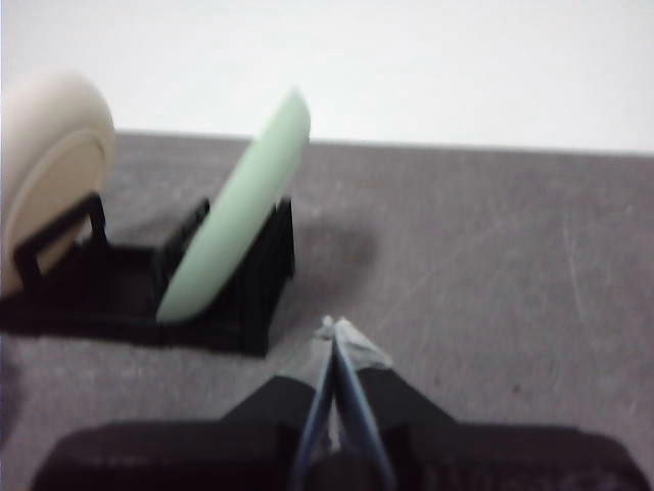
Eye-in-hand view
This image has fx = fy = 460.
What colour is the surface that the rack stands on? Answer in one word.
Grey

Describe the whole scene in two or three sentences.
A black rack on a dark grey surface holds a pale green plate and a cream plate, both standing at an angle. The gripper's jaws reach in from the bottom of the view, and the right side of the surface is mostly bare. The background is plain and white.

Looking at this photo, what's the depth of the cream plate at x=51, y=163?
About 12.6 inches

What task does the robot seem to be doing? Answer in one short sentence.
It seems to be handling plates at a dish rack.

